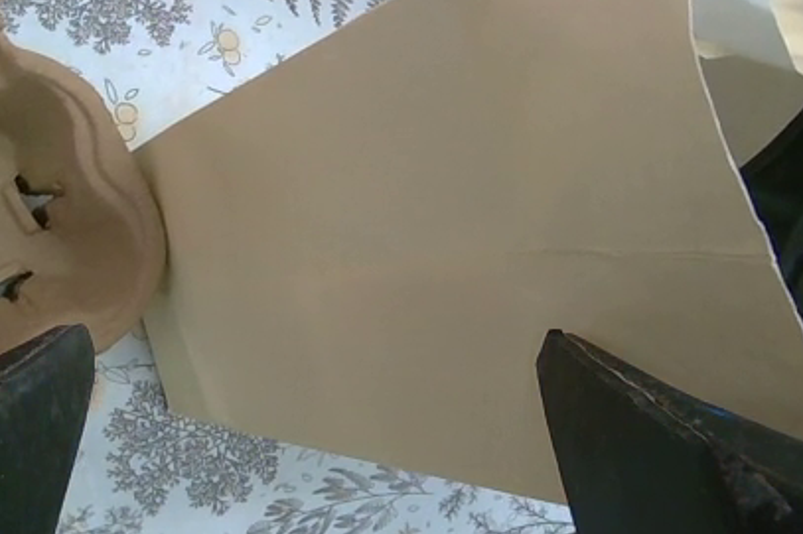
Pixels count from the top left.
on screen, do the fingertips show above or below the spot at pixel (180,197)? below
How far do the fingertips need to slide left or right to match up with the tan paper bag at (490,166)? right: 3.3 centimeters
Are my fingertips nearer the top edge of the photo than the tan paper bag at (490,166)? no
